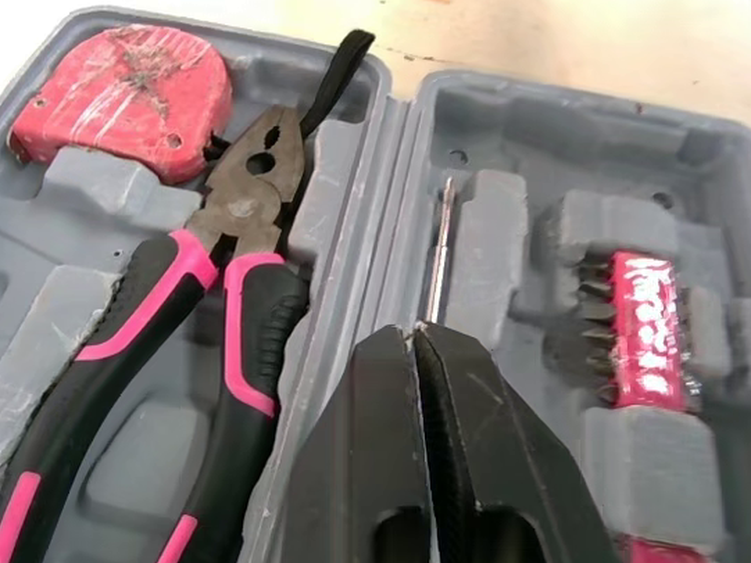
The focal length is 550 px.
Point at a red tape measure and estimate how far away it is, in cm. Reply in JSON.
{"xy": [122, 90], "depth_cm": 16.1}
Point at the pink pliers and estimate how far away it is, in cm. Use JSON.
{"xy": [267, 315], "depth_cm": 13.0}
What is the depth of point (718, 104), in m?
0.196
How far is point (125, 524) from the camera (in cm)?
11.6
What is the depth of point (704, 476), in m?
0.113
